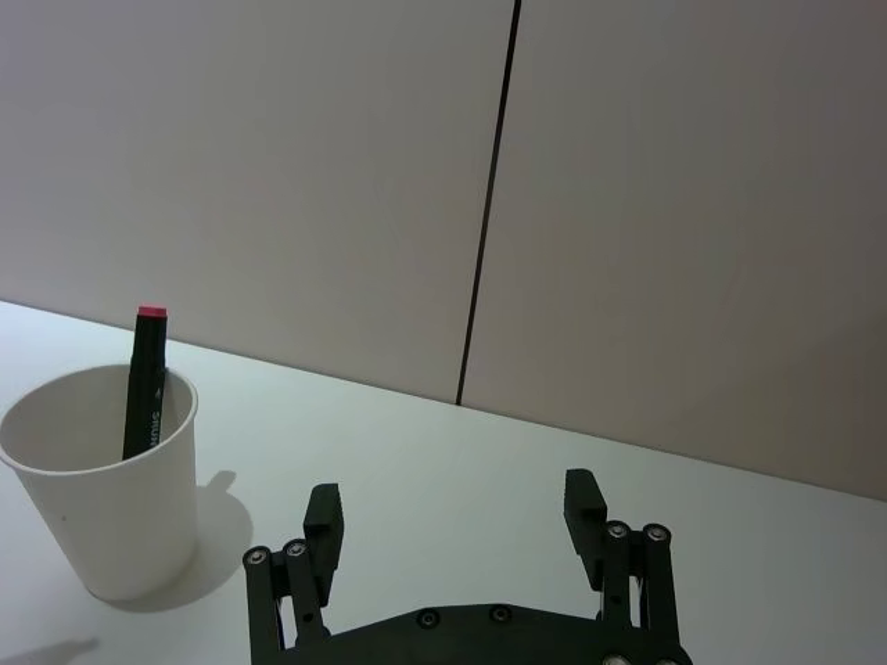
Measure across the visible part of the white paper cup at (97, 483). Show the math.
Physical span ≈ 12.9 cm
Edges: (97, 596), (99, 367)
Span in the image = sqrt((99 - 97)^2 + (596 - 367)^2) = 229 px
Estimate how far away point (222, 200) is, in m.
0.459
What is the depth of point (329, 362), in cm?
51.6
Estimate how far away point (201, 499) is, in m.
0.380
